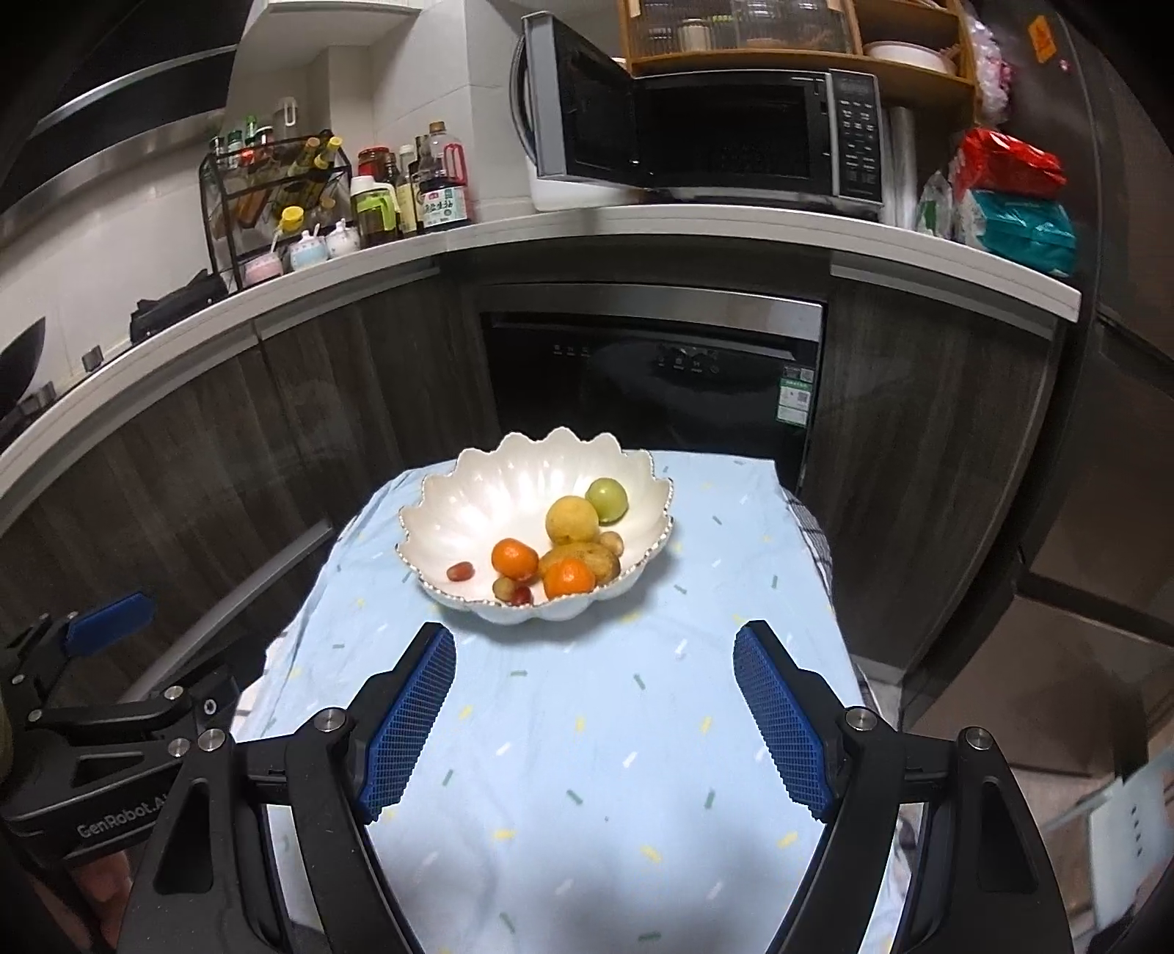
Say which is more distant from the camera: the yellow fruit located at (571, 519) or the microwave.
the microwave
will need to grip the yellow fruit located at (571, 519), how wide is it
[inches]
2.1 inches
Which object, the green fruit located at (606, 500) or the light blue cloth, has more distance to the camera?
the green fruit
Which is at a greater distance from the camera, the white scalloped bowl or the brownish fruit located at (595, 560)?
the white scalloped bowl
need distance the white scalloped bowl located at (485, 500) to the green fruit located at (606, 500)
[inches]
5.9 inches
